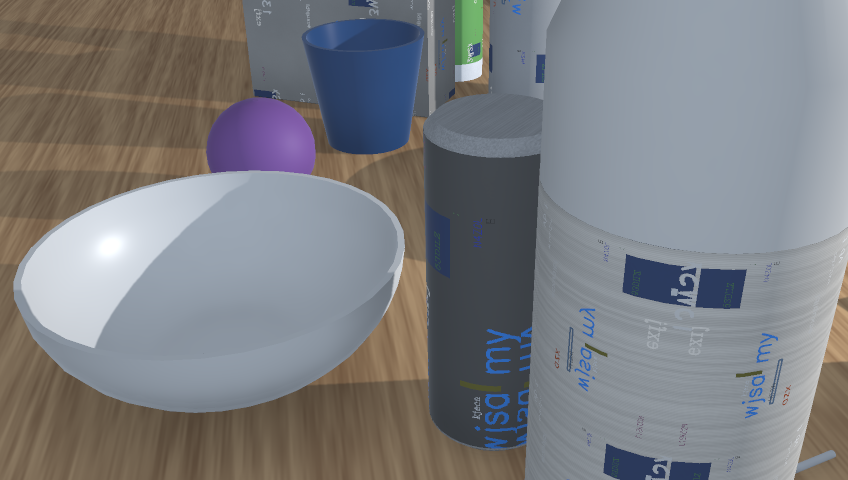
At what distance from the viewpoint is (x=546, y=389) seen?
23.1 cm

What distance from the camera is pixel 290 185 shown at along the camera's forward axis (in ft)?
1.490

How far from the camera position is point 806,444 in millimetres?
348

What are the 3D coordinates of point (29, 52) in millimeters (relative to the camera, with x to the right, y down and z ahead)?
(-392, -186, 864)

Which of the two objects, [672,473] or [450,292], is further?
[450,292]

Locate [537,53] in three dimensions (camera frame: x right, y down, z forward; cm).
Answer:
(8.4, -13.9, 64.6)

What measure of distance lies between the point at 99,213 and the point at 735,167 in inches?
13.18

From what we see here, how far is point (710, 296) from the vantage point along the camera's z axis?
18.8cm

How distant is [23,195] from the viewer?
0.569 meters

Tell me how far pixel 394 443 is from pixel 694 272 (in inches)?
7.73

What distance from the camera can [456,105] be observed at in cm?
31.3

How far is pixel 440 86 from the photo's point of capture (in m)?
0.692

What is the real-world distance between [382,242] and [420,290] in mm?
51

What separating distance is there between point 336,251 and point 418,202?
0.117 m

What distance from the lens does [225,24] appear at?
94.4cm

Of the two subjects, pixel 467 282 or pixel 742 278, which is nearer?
pixel 742 278

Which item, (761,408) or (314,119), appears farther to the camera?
(314,119)
